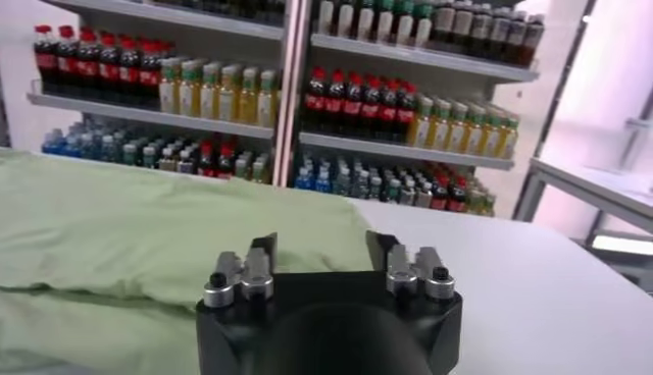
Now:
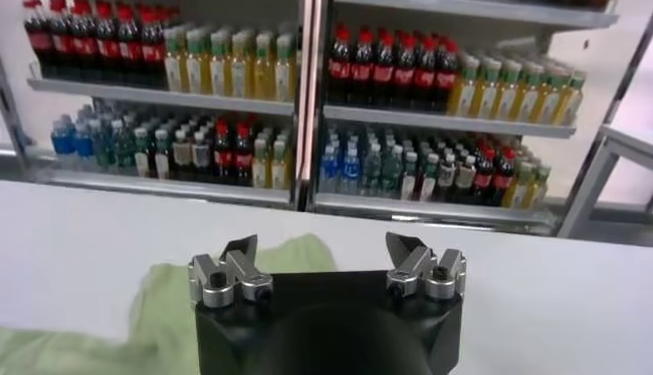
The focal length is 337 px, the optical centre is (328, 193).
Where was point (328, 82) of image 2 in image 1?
[304, 112]
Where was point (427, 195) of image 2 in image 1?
hidden
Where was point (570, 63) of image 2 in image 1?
[508, 108]
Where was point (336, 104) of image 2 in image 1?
[310, 131]
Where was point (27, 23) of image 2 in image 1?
[35, 45]
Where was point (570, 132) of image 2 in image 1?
[510, 165]
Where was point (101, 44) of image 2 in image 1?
[103, 67]
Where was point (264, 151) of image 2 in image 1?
[244, 170]
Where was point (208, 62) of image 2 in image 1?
[199, 89]
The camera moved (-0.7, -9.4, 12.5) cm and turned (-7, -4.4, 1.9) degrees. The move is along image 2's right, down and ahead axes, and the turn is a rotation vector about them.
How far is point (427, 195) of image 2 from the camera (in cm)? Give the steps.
Same point in image 1: hidden, so can't triangulate
Estimated depth ≈ 128.1 cm
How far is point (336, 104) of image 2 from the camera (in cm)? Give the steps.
Same point in image 1: (310, 131)
Lens distortion: small
Without the rotation = (310, 131) rotated by (7, 4.4, -1.9) degrees = (333, 88)
Parallax in y = 88 - 104 = -16 px
Pixels from centre = 88 - 193 = -105 px
Depth = (focal length × move down - pixels from centre × move ahead) / parallax = (337 × (-9.4) - (-105) × 12.5) / (-16) = (-3167.8 - (-1312.5)) / (-16) = -1855.3 / (-16) = 116.0 cm
